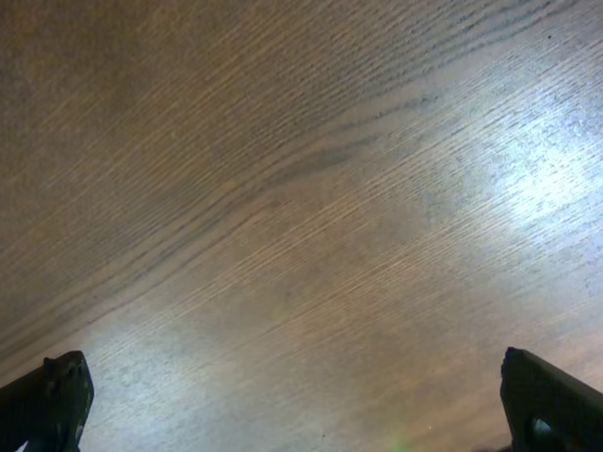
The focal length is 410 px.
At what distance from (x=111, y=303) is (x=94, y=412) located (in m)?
0.110

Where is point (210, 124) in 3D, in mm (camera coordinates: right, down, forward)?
(-45, -50, 201)

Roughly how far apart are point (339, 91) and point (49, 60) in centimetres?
13.5

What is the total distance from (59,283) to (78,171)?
7.7 cm

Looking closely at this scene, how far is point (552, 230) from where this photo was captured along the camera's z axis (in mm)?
246

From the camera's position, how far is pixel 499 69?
0.650 feet

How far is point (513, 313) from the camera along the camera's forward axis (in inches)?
10.88

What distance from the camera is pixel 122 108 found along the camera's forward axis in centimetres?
19.4

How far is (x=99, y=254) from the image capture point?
0.232 meters

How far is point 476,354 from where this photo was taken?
293 mm

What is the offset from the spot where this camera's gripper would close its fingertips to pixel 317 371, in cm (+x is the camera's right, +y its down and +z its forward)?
(1.5, 6.9, 19.6)

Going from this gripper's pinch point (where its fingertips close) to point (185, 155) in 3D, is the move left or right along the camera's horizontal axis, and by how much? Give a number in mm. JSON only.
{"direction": "left", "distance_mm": 56}

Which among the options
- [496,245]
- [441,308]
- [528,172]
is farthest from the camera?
[441,308]

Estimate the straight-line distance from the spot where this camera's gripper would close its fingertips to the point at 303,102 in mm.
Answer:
141

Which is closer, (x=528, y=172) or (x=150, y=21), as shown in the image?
(x=150, y=21)

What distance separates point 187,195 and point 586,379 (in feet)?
1.058

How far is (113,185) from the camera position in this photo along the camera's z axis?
8.37 inches

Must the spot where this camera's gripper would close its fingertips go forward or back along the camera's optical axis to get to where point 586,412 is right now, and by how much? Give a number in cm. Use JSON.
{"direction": "back", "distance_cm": 2.7}

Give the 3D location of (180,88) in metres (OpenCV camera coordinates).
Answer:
(-0.058, -0.066, 0.191)

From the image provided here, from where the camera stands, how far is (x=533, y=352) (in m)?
0.296

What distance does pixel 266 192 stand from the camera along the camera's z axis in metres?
0.221

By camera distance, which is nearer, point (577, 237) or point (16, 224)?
point (16, 224)

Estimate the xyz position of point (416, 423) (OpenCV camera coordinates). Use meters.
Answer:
(0.092, 0.158, 0.328)

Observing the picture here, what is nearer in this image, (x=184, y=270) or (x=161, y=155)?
(x=161, y=155)

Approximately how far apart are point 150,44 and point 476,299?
0.788ft

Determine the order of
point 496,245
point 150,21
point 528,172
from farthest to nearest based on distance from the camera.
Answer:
point 496,245
point 528,172
point 150,21

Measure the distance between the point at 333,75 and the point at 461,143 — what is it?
77 mm
